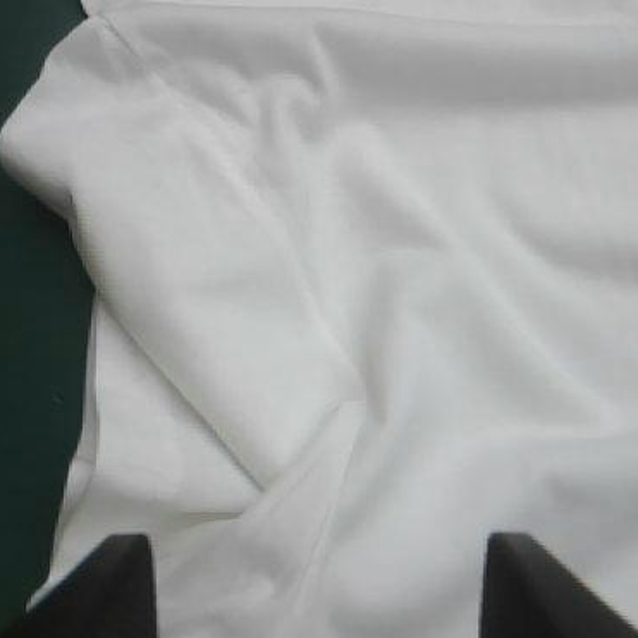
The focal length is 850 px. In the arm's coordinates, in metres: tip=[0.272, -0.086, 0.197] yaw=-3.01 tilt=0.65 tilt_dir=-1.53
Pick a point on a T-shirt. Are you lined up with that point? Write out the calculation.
T-shirt: at (497, 260)
Spot straight below the gripper: (302, 604)
Offset right in the image ≈ 0.064 m
Offset up in the image ≈ 0.102 m
Image right, in the arm's axes = (cos(yaw), sin(yaw)) = (cos(-3.01), sin(-3.01)) = (-0.991, -0.131)
Image up, in the arm's axes = (-sin(yaw), cos(yaw)) = (0.131, -0.991)
Move = offset right × image right + offset up × image up = 0.064 × (-0.991, -0.131) + 0.102 × (0.131, -0.991) = (-0.050, -0.109) m
Target = tip + move = (0.272, -0.086) + (-0.050, -0.109) = (0.222, -0.195) m
Distance to move = √((-0.050)² + (-0.109)²) = 0.120 m
Lined up (within 0.02 m)? 0.120 ≥ 0.02, so no
